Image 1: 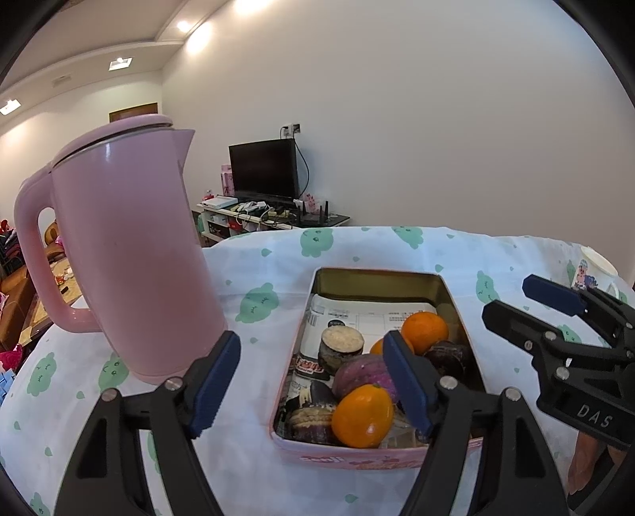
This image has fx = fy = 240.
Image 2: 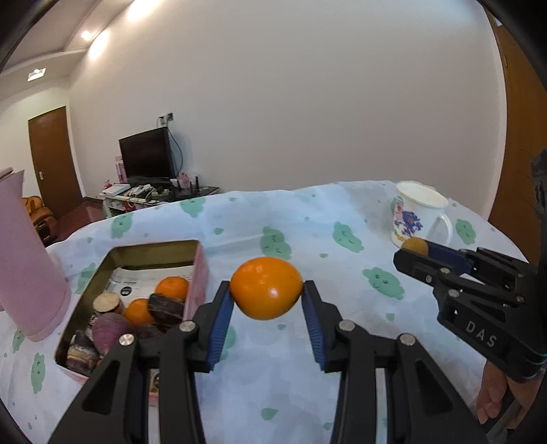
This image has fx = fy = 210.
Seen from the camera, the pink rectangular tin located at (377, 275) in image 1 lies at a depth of 27.3 cm.
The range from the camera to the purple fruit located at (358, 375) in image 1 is 15.1 cm.
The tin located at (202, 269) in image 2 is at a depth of 24.1 cm.
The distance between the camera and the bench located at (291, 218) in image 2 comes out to 33.7 cm.
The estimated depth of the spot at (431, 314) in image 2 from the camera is 18.6 cm.
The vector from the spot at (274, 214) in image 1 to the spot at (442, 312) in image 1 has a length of 151.3 cm.
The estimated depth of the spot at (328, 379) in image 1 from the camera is 19.3 cm.
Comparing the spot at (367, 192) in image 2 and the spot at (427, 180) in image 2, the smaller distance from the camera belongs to the spot at (367, 192) in image 2.
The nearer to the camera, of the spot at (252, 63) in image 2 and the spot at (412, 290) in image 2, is the spot at (412, 290) in image 2.
